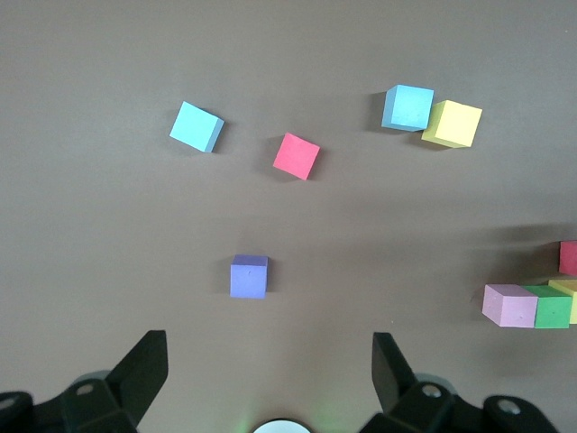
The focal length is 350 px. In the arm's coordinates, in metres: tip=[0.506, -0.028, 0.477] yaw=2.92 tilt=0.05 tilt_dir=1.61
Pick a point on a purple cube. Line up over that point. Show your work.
Purple cube: pixel (247, 268)
Going straight down, the gripper lands at: (282, 219)
Gap right in the image: about -0.061 m
Gap up in the image: about -0.076 m
Image right, in the arm's axes = (cos(yaw), sin(yaw)) = (cos(2.92), sin(2.92)) = (-0.976, 0.220)
Image up, in the arm's axes = (-sin(yaw), cos(yaw)) = (-0.220, -0.976)
Move = gap right * image right + gap up * image up = -0.061 * (-0.976, 0.220) + (-0.076) * (-0.220, -0.976) = (0.076, 0.061) m
New position = tip + move = (0.506, -0.028) + (0.076, 0.061) = (0.582, 0.033) m
Distance to move = sqrt(0.076^2 + 0.061^2) = 0.097 m
Already lined up (within 0.02 m)? 0.097 >= 0.02, so no
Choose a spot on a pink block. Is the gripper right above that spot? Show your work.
Pink block: pixel (297, 153)
Going straight down, the gripper lands at: (282, 219)
Gap right in the image: about 0.029 m
Gap up in the image: about 0.114 m
Image right, in the arm's axes = (cos(yaw), sin(yaw)) = (cos(2.92), sin(2.92)) = (-0.976, 0.220)
Image up, in the arm's axes = (-sin(yaw), cos(yaw)) = (-0.220, -0.976)
Move = gap right * image right + gap up * image up = 0.029 * (-0.976, 0.220) + 0.114 * (-0.220, -0.976) = (-0.053, -0.105) m
New position = tip + move = (0.506, -0.028) + (-0.053, -0.105) = (0.453, -0.133) m
Distance to move = sqrt((-0.053)^2 + (-0.105)^2) = 0.118 m
Lined up (within 0.02 m)? 0.118 >= 0.02, so no
